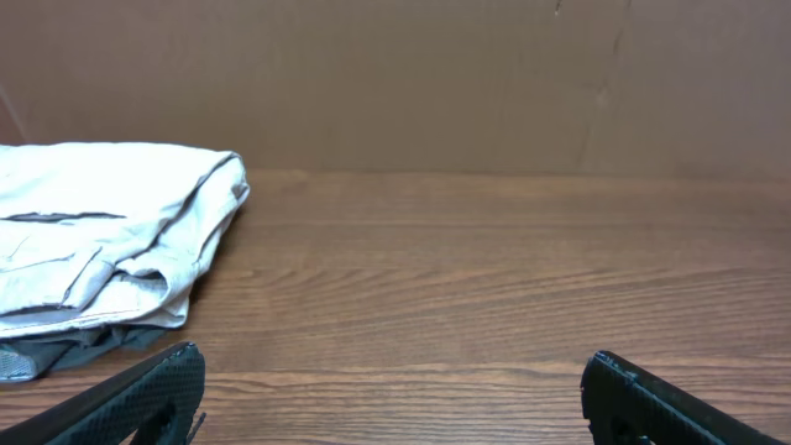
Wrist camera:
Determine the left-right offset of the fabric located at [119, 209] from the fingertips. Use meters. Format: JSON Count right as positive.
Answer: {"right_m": -0.245}
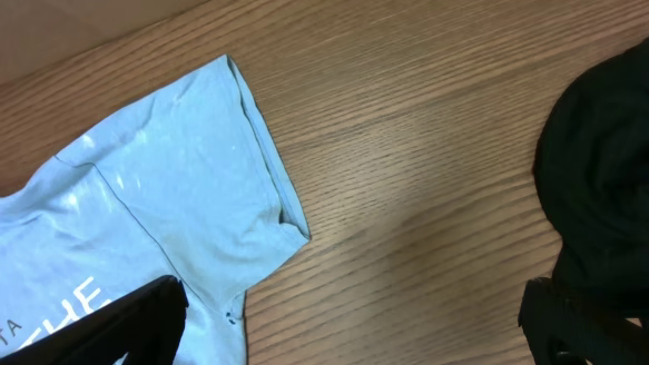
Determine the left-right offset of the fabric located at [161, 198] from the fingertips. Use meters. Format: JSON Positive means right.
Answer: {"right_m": -0.176}
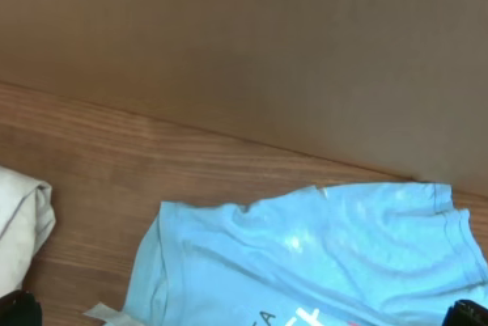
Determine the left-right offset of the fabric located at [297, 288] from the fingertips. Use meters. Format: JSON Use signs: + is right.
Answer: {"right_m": 0.051}
